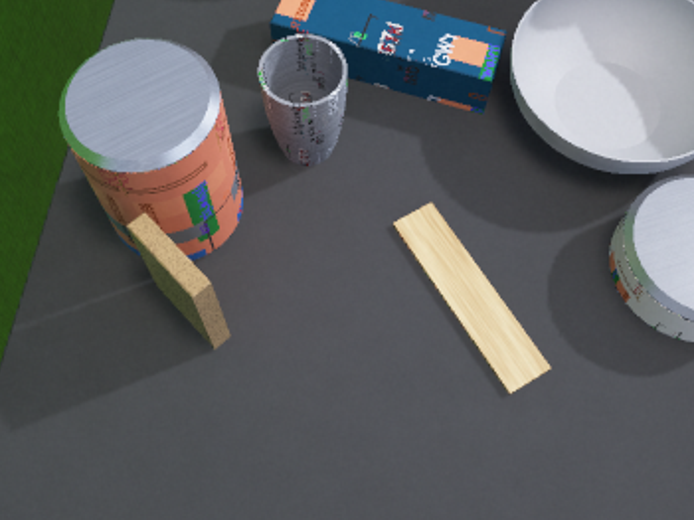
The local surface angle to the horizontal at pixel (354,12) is 0°.
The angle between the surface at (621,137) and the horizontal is 1°.
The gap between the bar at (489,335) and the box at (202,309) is 10.8 centimetres.
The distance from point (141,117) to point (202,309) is 9.3 centimetres.
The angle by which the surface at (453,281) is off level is 0°.
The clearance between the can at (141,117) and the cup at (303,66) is 2.4 centimetres.
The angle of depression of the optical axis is 67°.
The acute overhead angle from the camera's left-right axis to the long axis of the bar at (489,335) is 59°.
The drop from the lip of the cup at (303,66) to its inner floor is 6.6 centimetres.
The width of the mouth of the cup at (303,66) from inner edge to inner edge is 4.2 centimetres.
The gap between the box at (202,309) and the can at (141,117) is 0.4 centimetres.
